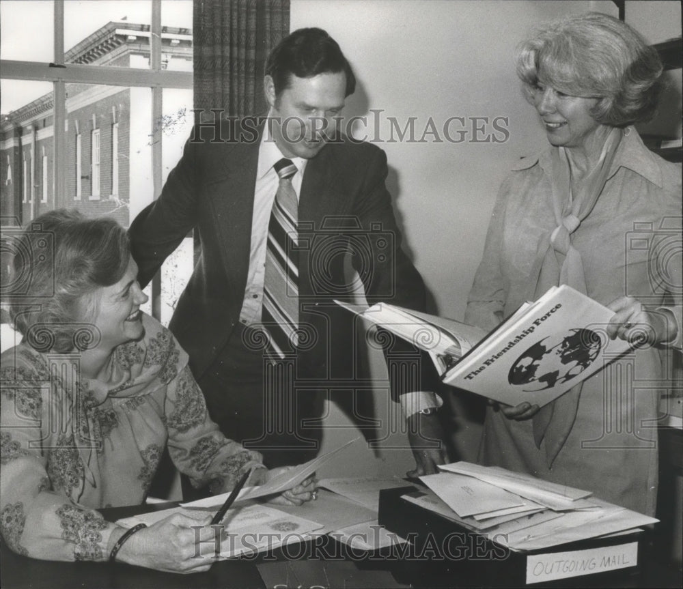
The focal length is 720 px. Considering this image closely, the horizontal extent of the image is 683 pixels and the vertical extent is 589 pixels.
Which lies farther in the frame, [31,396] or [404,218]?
[404,218]

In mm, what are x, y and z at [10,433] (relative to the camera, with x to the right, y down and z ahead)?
(-618, 260, 1336)

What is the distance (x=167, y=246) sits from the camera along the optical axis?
1669mm

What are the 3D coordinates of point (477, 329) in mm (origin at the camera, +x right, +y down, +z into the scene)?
(294, 75, 1550)

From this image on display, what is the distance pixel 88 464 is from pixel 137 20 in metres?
0.99

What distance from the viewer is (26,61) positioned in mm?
1544

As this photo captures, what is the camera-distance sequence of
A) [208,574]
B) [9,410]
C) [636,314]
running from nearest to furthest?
[208,574]
[9,410]
[636,314]

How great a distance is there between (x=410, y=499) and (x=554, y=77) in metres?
1.11

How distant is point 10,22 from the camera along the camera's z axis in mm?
1523

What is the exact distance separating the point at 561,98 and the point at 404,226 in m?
0.49

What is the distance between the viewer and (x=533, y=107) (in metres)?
1.86

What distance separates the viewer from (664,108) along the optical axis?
6.06ft

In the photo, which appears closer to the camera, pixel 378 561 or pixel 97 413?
pixel 378 561

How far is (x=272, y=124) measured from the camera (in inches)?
67.7

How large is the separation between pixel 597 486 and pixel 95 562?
119cm

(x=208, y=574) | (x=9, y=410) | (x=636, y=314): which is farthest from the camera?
(x=636, y=314)

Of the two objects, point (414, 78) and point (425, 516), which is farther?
point (414, 78)

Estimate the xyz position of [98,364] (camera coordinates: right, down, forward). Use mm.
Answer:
(-522, 150, 1537)

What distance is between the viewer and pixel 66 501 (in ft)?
4.18

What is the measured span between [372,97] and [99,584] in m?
1.22

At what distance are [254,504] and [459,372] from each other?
1.56 ft

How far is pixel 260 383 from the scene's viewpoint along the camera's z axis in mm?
1765

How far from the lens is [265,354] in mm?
1765
